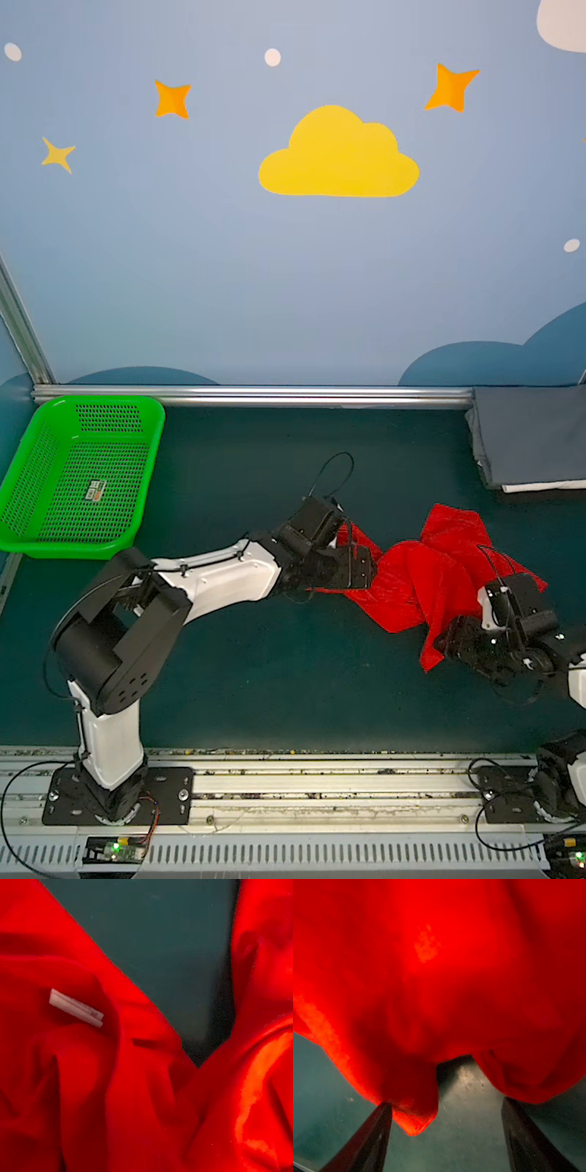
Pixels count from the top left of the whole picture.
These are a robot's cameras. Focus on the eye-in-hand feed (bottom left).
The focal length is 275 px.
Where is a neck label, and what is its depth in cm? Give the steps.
Location: (76, 1008)
Endpoints: (49, 996), (102, 1021)
Span in pixels = √((102 - 49)² + (1021 - 996)²) = 59 px
Real span ≈ 2.8 cm
Distance = focal length · real span / span in pixels = 275 · 2.8 / 59 = 13.1 cm
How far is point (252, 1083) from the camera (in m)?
0.13
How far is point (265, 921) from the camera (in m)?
0.20
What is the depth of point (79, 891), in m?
0.14
